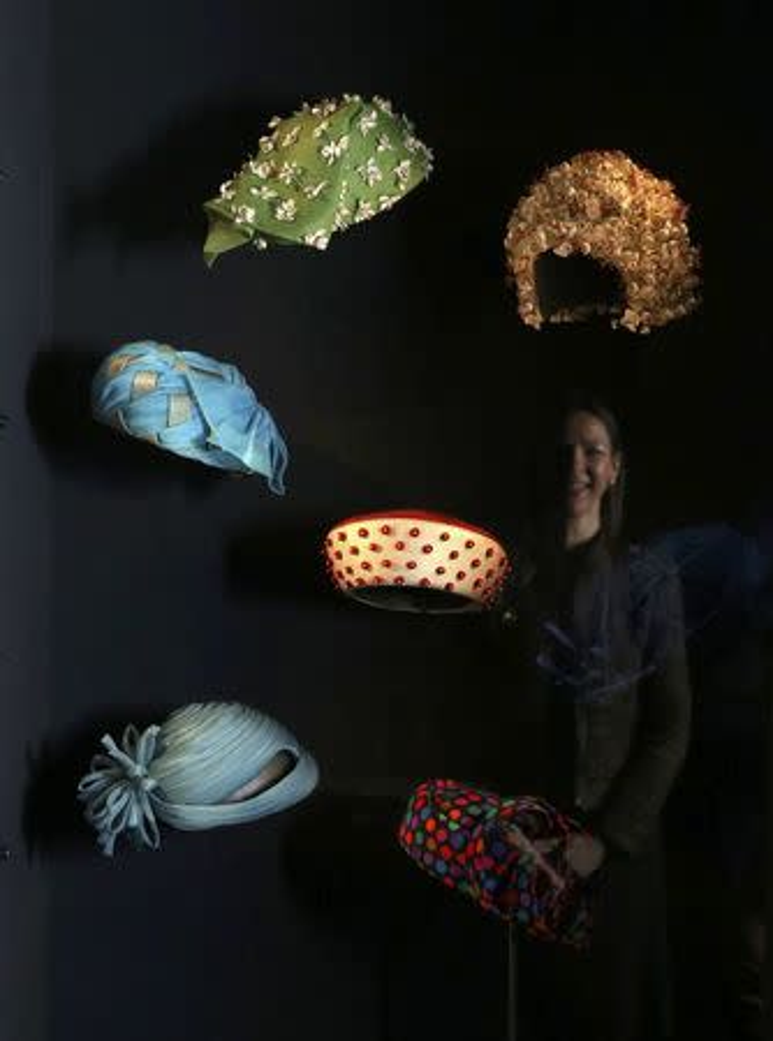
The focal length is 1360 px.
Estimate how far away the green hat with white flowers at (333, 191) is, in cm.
156.2
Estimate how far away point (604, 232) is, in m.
1.59
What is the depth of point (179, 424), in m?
1.53
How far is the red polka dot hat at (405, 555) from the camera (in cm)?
151.5
